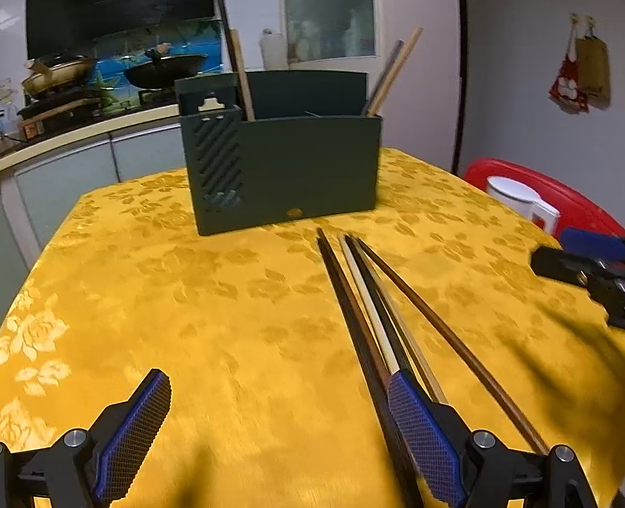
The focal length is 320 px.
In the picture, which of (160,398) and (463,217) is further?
(463,217)

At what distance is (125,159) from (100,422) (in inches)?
39.11

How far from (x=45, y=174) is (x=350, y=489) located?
1.11m

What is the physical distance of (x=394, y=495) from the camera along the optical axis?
114 millimetres

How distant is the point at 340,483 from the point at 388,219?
29.1 centimetres

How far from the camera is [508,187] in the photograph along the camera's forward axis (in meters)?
0.61

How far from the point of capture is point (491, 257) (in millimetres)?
301

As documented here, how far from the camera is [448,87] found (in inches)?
34.09

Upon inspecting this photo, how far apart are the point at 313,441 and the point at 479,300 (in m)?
0.18

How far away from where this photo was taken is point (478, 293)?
0.25 m

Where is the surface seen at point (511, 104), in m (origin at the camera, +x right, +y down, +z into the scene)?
(1.314, -1.006, 1.625)

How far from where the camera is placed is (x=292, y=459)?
131 mm

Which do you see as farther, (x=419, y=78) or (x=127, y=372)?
(x=419, y=78)

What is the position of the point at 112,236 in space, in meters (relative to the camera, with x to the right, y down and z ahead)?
(-0.234, -0.027, 0.325)

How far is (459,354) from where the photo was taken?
0.622 ft

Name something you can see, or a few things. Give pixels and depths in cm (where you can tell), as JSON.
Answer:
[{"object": "white lidded jug", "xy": [521, 201], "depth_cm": 56.5}, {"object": "dark green utensil holder", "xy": [286, 165], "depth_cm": 31.3}, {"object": "red plastic stool", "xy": [552, 196]}, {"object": "yellow tablecloth", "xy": [225, 320], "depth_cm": 21.4}]

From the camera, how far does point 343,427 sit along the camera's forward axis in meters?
0.15

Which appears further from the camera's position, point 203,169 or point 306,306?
point 203,169
